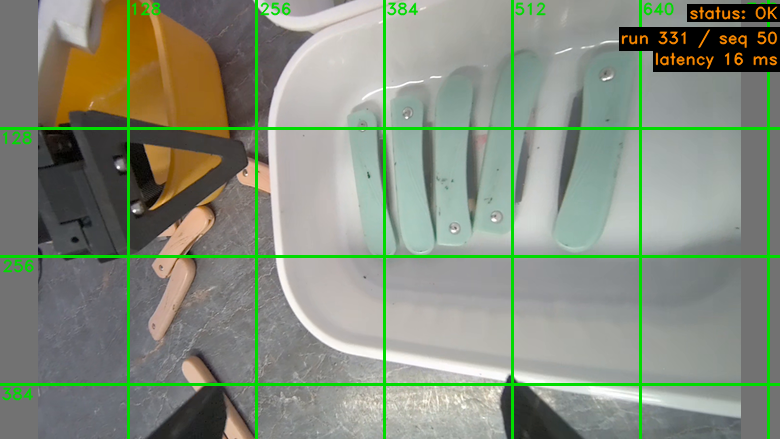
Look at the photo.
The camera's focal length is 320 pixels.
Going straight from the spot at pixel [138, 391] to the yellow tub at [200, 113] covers 31.9 centimetres.
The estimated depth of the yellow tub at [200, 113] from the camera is 23.7 centimetres.
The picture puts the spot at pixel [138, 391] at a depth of 34.7 centimetres.
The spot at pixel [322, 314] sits 18.8 centimetres from the camera.
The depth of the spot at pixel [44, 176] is 13.8 centimetres.
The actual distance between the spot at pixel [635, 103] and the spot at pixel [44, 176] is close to 29.5 centimetres.
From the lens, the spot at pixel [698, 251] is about 17.8 centimetres away.
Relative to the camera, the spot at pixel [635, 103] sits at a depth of 18.2 centimetres.
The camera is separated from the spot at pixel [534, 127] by 19.7 centimetres.
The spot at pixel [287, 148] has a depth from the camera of 19.4 centimetres.
